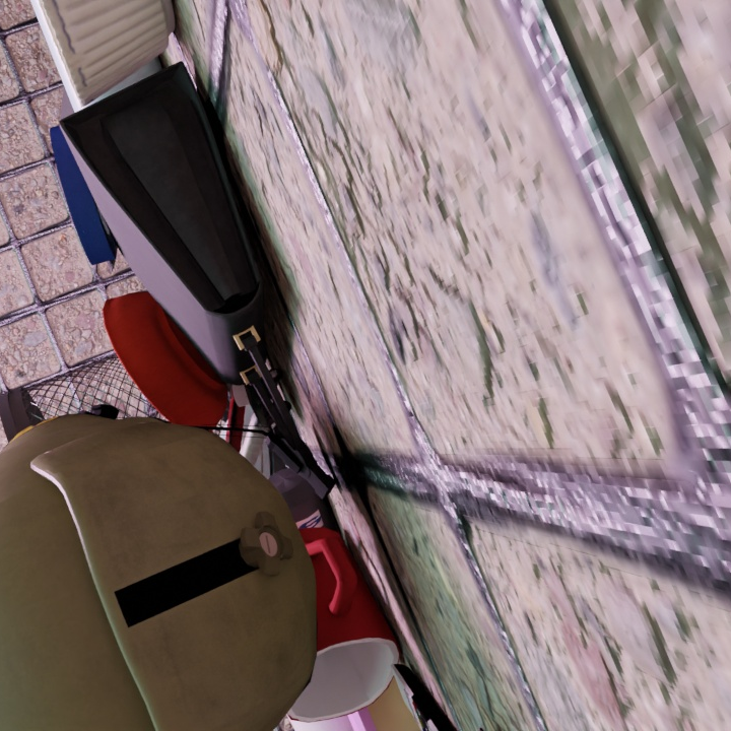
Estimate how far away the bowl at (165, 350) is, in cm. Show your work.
Opposite edges: (111, 298), (215, 426)
Actual size ≈ 11.8 cm
Size in pixels = √((215 − 111)² + (426 − 298)²) = 165 px
Focal length ≈ 930 px
Distance = focal length × actual size / size in pixels = 930 × 11.8 / 165 = 66.5 cm
